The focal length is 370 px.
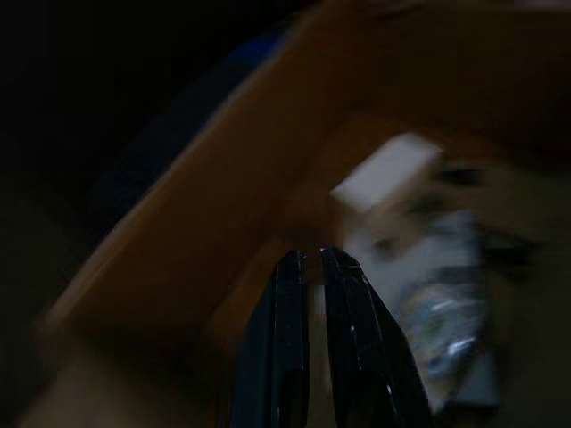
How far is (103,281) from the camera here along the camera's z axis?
0.824ft

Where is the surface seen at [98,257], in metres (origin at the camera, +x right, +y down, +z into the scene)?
(-0.133, 0.030, 0.252)

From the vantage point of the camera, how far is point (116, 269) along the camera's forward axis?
25.8 cm

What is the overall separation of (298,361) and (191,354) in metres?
0.317

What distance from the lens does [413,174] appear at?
35.5cm

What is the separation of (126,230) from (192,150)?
0.080m

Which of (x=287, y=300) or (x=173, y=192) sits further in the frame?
(x=173, y=192)

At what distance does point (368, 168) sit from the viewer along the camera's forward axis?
35.6cm

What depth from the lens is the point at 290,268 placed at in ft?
0.310

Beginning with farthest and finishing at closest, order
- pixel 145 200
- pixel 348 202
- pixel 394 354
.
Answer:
pixel 348 202 > pixel 145 200 > pixel 394 354

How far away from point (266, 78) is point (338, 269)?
292 mm

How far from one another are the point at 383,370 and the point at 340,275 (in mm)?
26

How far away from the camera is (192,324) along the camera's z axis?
1.144ft

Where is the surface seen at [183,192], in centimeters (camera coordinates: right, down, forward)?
(-8.5, -1.7, 29.3)

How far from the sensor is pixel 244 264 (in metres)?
0.395

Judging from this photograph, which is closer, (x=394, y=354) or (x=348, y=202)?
(x=394, y=354)

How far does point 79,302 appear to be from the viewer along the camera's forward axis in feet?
0.793

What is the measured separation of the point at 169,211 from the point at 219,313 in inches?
5.32

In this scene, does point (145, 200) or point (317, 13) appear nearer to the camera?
point (145, 200)

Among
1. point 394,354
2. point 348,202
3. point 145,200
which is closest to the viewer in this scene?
point 394,354

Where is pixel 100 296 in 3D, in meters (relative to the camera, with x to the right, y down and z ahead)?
(-0.132, 0.058, 0.253)

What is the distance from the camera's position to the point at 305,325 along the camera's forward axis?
3.01 inches
